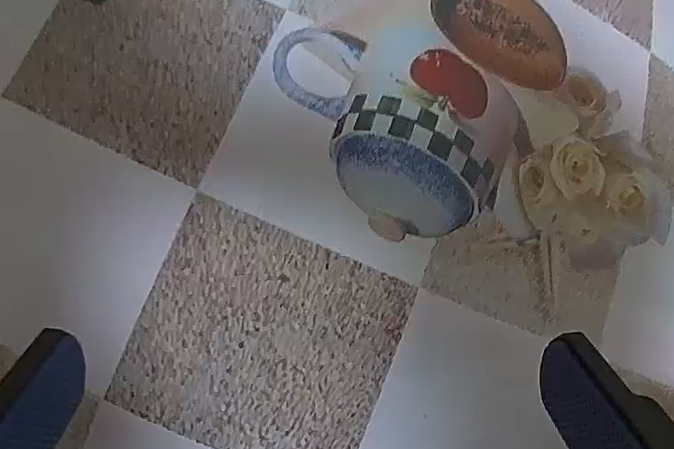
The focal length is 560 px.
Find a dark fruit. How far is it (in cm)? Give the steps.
Position in the image: (437, 71)
Edge pixels: (417, 55), (486, 104)
Span in pixels = √((486 - 417)² + (104 - 55)²) = 85 px
Physical span ≈ 2.6 cm
Distance = focal length · physical span / span in pixels = 560 · 2.6 / 85 = 17.1 cm
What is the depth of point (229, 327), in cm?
13.6
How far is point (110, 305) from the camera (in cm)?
13.3
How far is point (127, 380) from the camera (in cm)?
12.8
